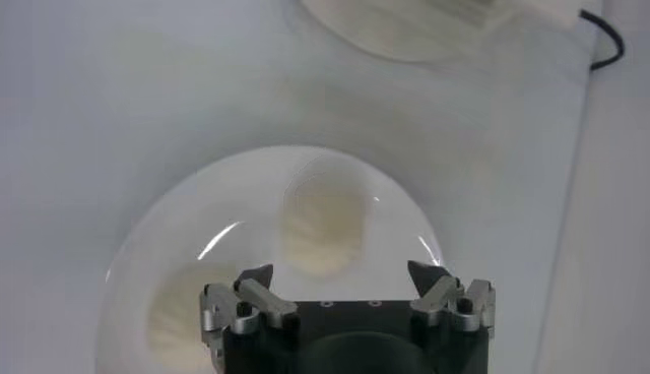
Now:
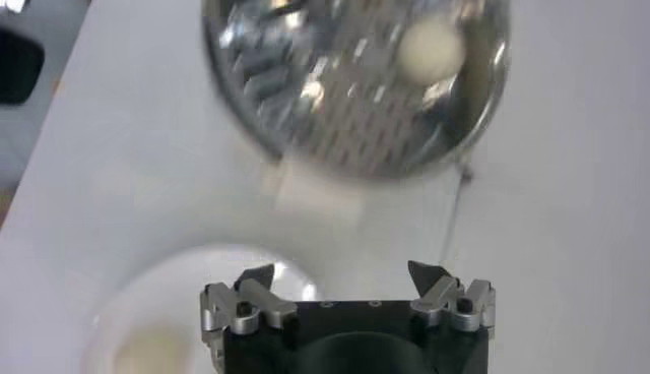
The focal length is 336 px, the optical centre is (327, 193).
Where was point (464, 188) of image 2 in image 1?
[595, 75]
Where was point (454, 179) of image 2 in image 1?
[581, 68]
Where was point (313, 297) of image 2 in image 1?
[419, 224]
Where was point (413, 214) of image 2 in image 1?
[533, 116]
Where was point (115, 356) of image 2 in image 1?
[148, 316]
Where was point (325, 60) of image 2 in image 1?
out of view
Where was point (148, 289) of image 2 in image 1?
[188, 215]
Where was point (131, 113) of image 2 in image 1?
out of view
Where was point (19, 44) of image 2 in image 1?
out of view
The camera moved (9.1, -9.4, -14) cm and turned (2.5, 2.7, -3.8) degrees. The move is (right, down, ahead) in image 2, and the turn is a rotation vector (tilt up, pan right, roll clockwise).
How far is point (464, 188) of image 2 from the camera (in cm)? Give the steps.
Match in image 1: (595, 75)
Lens distortion: small
With the camera's turn undone = (595, 75) rotated by (-2.5, -2.7, 3.8) degrees = (573, 112)
Shift in x = 573 - 464 = 109 px
Pixels from centre = 573 - 327 = 246 px
Depth = (focal length × move right - pixels from centre × move ahead) / shift = (336 × 9.1 - 246 × (-14)) / 109 = (3057.6 - (-3444)) / 109 = 6501.6 / 109 = 59.6 cm
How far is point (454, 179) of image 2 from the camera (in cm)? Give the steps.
Match in image 1: (581, 68)
Lens distortion: small
With the camera's turn undone = (581, 68) rotated by (-2.5, -2.7, 3.8) degrees = (561, 104)
Shift in x = 561 - 454 = 107 px
Pixels from centre = 561 - 327 = 234 px
Depth = (focal length × move right - pixels from centre × move ahead) / shift = (336 × 9.1 - 234 × (-14)) / 107 = (3057.6 - (-3276)) / 107 = 6333.6 / 107 = 59.2 cm
